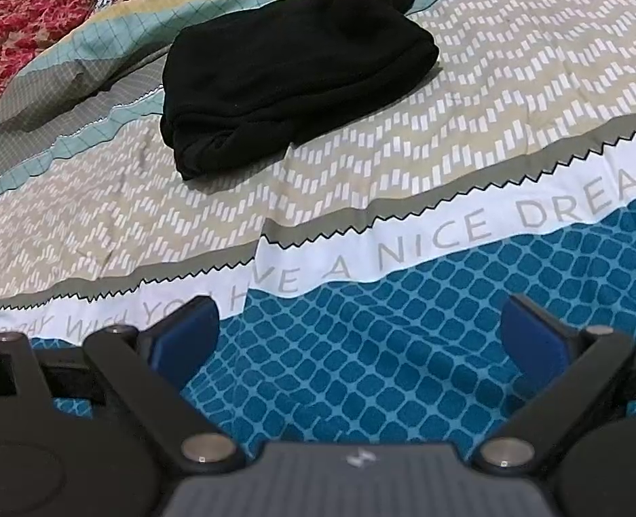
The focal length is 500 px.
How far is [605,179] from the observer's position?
217mm

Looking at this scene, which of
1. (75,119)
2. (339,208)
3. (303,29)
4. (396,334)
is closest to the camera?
(396,334)

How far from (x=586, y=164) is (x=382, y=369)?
0.474ft

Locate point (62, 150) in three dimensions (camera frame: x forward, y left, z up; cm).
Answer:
(63.8, 36.2, 13.9)

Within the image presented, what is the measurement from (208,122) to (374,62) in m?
0.134

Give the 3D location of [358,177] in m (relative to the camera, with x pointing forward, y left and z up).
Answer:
(0.313, -0.025, 0.050)

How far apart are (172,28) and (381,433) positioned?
67.6cm

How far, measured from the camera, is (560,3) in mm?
338

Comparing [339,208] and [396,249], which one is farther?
[339,208]

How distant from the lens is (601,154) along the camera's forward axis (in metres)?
0.226

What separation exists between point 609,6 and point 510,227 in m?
0.239

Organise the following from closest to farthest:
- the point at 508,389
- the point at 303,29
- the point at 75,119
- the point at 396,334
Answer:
the point at 508,389 < the point at 396,334 < the point at 303,29 < the point at 75,119

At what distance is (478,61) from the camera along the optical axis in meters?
0.340

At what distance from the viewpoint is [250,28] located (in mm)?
427

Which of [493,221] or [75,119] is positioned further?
[75,119]

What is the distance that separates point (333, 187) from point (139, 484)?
0.911 feet

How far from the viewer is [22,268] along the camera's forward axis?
0.432 metres

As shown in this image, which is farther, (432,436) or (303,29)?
(303,29)

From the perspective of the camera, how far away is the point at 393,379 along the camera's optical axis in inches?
7.90

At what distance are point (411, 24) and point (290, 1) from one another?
0.148m

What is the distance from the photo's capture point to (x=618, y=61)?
0.265 metres

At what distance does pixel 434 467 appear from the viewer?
0.056 m

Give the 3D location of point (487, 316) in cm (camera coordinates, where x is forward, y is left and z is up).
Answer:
(20.1, -6.9, -2.5)
